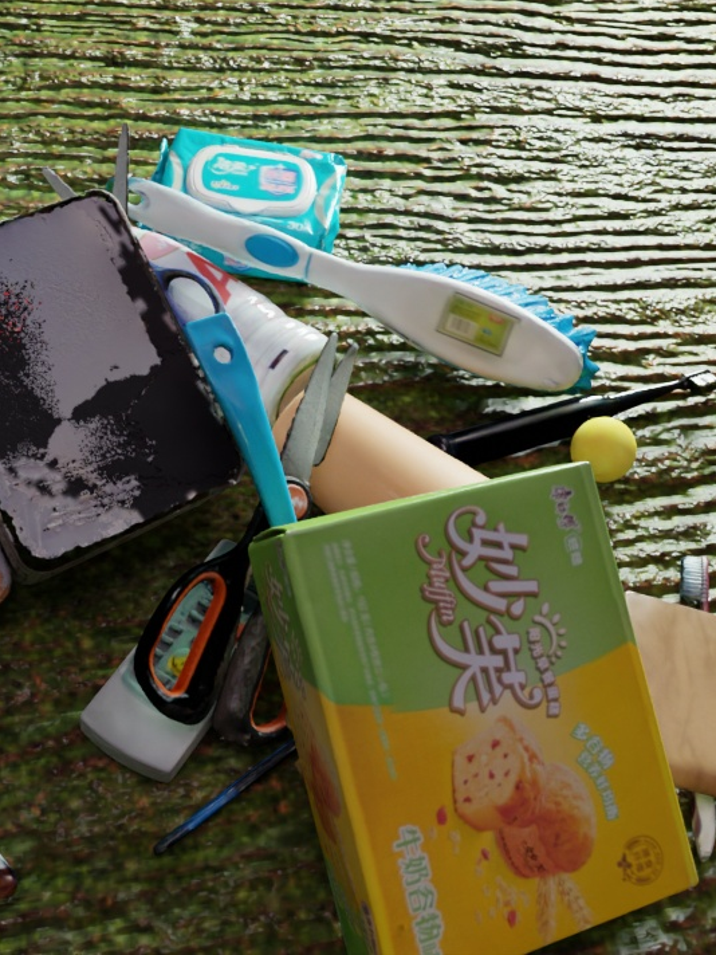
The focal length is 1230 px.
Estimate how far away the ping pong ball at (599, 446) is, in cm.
75.6
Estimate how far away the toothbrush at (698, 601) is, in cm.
67.9
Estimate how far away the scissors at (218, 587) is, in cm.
63.3
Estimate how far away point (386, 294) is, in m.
0.739
